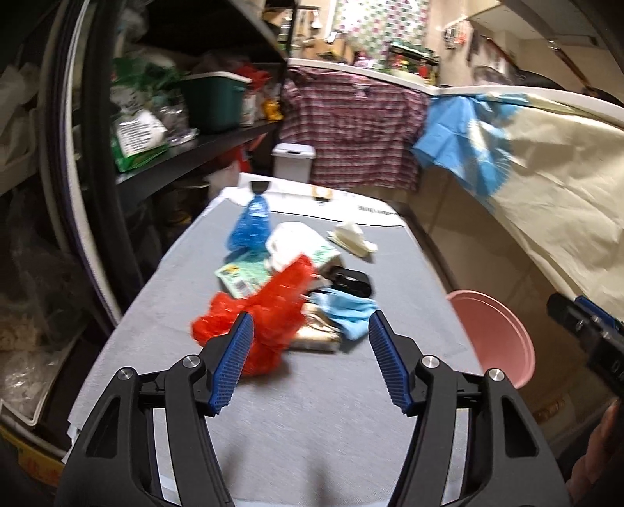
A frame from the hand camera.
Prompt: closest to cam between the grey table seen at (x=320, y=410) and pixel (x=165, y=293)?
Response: the grey table seen at (x=320, y=410)

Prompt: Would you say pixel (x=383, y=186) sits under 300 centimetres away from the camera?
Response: yes

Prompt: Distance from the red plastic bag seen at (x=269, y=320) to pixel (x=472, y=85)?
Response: 151.1 centimetres

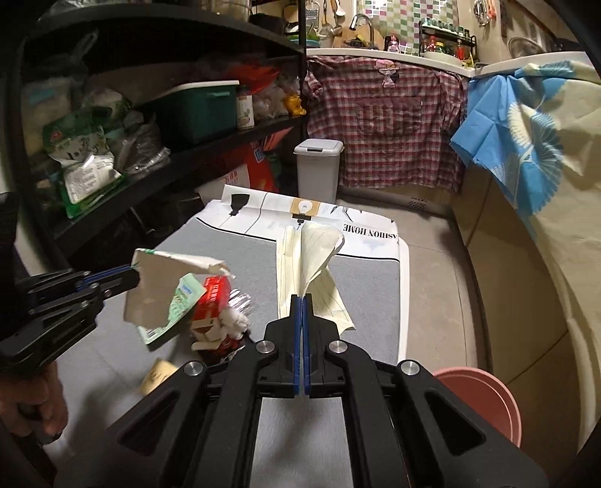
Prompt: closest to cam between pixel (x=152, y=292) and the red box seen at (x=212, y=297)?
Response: pixel (x=152, y=292)

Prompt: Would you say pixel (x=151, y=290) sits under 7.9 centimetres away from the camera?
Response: no

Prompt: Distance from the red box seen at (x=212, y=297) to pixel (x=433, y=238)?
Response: 102.7 centimetres

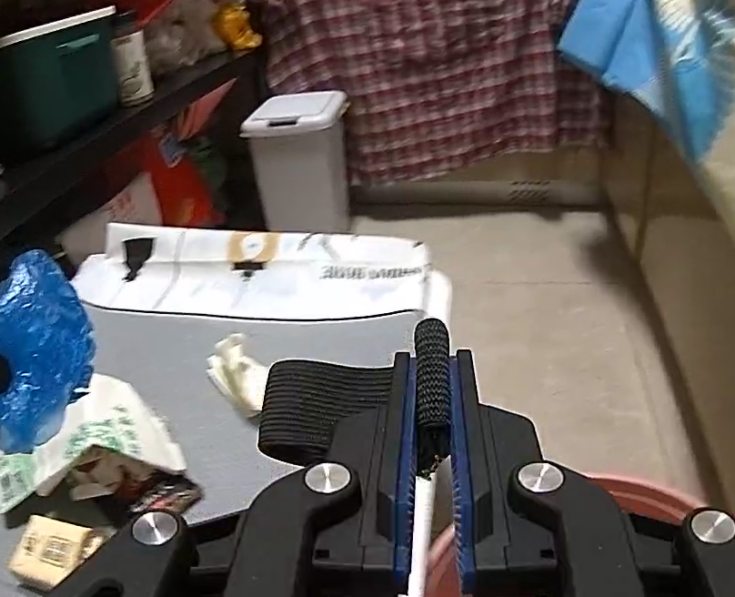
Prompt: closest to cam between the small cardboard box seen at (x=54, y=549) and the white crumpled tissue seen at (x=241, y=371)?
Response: the small cardboard box

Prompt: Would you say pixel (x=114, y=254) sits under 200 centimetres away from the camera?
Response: yes

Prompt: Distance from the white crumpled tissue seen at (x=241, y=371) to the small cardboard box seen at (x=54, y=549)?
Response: 21.9 centimetres

